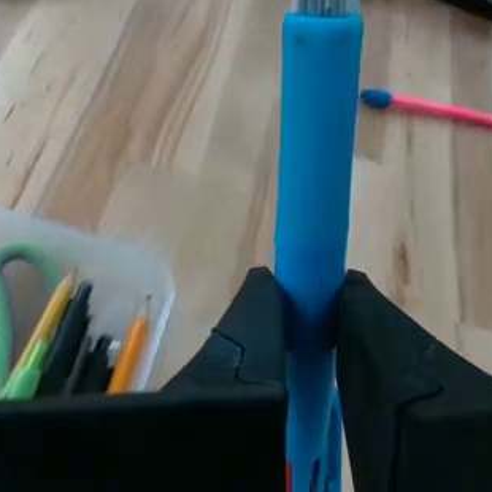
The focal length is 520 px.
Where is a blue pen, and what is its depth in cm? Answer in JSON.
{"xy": [322, 26], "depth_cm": 7.9}
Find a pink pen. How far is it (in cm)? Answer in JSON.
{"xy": [378, 97], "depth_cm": 38.3}
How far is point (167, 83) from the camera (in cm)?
34.1
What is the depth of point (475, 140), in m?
0.405
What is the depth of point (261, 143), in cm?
34.1
